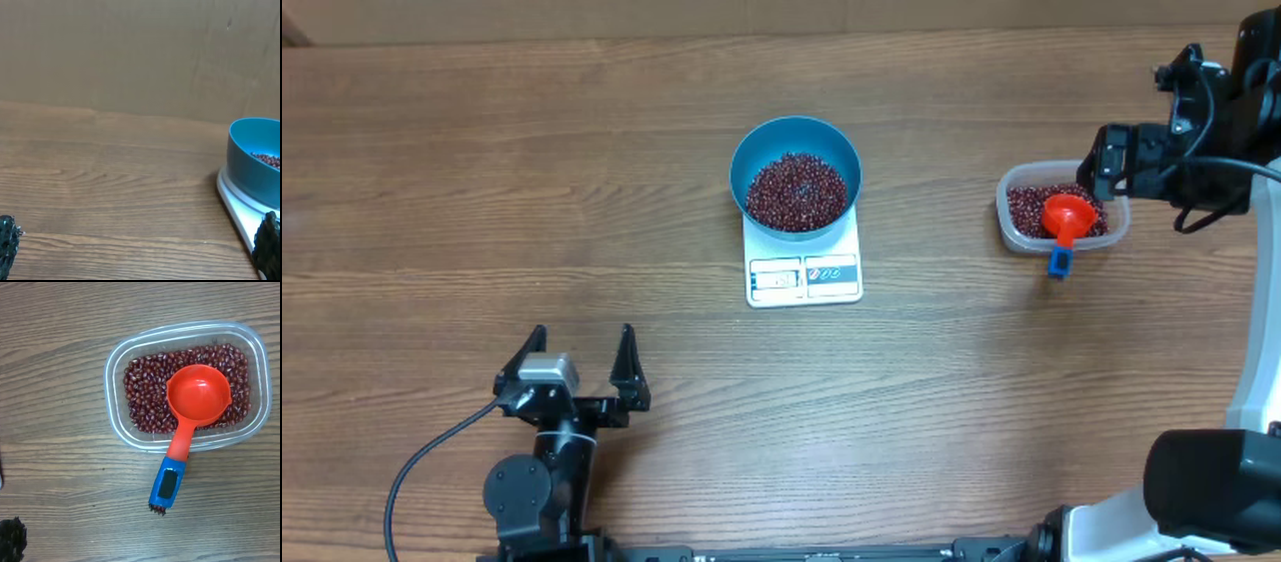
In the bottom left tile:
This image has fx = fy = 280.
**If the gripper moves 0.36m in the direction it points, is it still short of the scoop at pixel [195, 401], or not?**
no

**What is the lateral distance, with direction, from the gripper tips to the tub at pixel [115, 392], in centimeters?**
4.8cm to the left

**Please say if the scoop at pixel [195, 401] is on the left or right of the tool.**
right

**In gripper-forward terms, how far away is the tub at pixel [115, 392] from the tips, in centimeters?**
19.6cm

